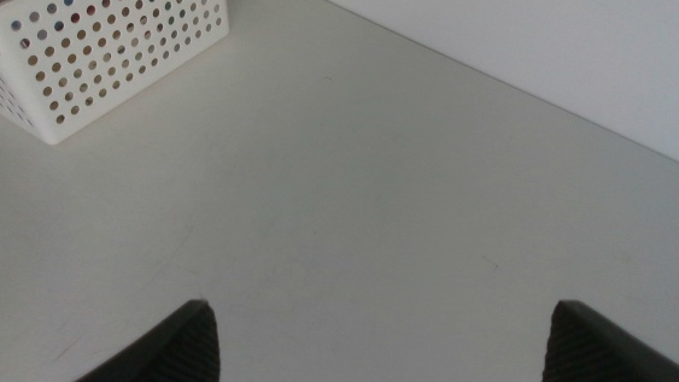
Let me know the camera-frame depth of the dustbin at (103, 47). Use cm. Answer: 50.1 cm.
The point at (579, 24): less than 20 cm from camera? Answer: No.
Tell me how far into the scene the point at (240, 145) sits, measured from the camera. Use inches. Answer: 20.5 in.
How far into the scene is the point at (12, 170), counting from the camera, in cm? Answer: 49.4 cm.
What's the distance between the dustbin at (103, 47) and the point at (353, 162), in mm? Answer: 250 mm.
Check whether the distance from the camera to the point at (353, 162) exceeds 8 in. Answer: Yes.
